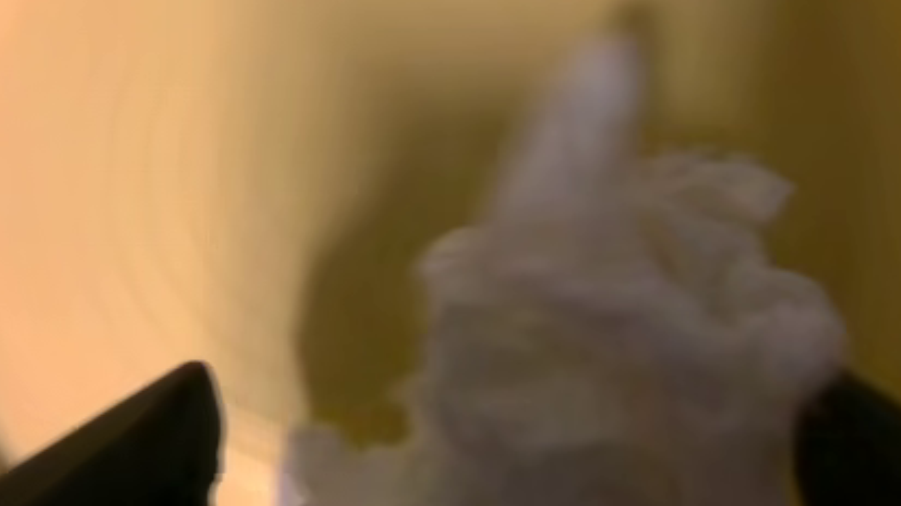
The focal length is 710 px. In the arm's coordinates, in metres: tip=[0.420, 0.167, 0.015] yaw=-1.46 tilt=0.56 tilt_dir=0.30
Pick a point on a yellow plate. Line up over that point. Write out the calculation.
Yellow plate: at (199, 1)
Where the gripper would land: (495, 411)
Offset right in the image ≈ -0.053 m
Offset up in the image ≈ 0.065 m
Image right, in the arm's axes = (cos(yaw), sin(yaw)) = (cos(-1.46), sin(-1.46)) = (0.111, -0.994)
Image up, in the arm's axes = (-sin(yaw), cos(yaw)) = (0.994, 0.111)
Move = offset right × image right + offset up × image up = -0.053 × (0.111, -0.994) + 0.065 × (0.994, 0.111) = (0.059, 0.060) m
New position = tip + move = (0.420, 0.167) + (0.059, 0.060) = (0.479, 0.227) m
Distance to move = √(0.059² + 0.060²) = 0.084 m
Already lined up (within 0.02 m)? 0.084 ≥ 0.02, so no
